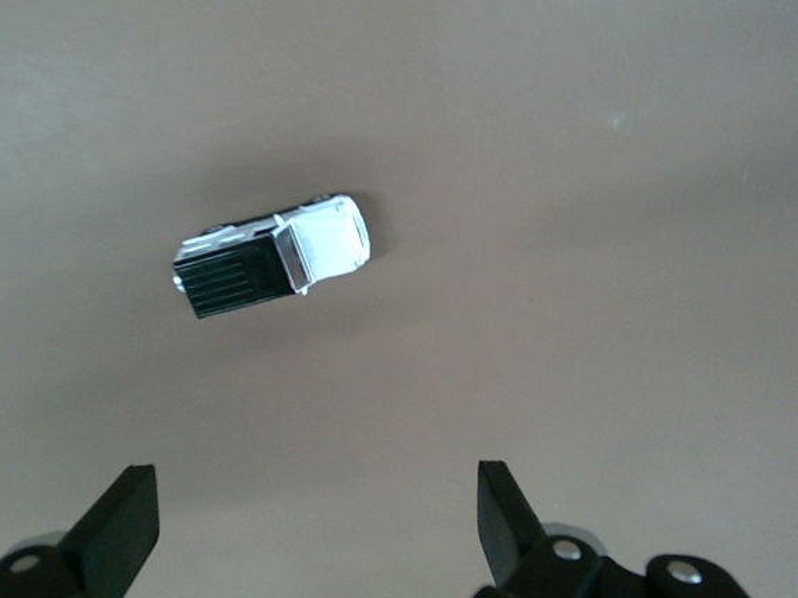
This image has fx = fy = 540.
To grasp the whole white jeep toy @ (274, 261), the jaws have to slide left.
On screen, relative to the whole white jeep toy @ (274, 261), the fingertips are lower.
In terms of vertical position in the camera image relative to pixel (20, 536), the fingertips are further up.
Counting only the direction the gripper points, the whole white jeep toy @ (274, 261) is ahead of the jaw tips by 183 mm.
